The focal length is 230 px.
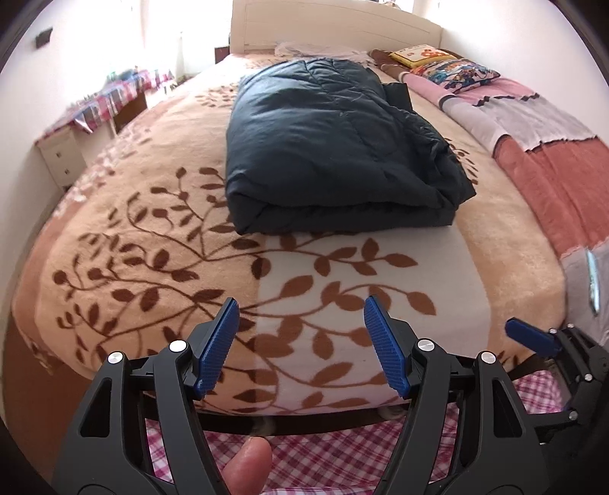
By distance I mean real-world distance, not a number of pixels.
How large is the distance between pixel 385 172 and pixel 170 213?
0.24 m

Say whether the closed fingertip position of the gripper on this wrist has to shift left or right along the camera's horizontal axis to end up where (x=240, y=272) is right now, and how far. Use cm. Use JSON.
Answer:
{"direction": "left", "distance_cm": 5.6}

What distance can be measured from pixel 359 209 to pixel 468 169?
0.37m

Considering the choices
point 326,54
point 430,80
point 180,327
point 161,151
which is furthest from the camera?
point 326,54

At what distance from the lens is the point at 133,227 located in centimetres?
23.4

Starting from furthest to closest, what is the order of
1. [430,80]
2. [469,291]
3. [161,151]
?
[430,80]
[161,151]
[469,291]

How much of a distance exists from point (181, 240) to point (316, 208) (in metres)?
0.14

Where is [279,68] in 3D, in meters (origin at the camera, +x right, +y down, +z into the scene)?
(-0.032, -0.263, 0.277)

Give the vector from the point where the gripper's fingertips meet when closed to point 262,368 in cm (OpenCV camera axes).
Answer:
(-3.2, 6.9, 4.1)

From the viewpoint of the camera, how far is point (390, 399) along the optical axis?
0.18m

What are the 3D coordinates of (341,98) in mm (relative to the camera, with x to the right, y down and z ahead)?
(45, -160, 217)

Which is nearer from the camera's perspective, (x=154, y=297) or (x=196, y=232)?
(x=154, y=297)

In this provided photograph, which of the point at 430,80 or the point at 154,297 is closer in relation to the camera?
the point at 154,297

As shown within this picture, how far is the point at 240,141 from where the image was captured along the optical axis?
201mm

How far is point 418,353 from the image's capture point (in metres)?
0.07

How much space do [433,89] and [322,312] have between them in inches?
40.50

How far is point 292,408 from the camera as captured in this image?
172 millimetres

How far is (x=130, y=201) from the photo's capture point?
0.26 m

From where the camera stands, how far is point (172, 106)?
517 millimetres

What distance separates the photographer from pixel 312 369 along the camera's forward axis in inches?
6.86

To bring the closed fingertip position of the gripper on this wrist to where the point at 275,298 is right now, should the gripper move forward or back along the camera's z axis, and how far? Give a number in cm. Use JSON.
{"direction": "forward", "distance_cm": 6.4}

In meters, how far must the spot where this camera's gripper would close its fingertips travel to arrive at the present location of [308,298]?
0.07

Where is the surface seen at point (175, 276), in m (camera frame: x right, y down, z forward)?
(-0.121, 0.032, 0.200)

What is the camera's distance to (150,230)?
0.762 feet

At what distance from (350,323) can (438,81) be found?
3.900 ft

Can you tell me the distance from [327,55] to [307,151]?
1610 millimetres
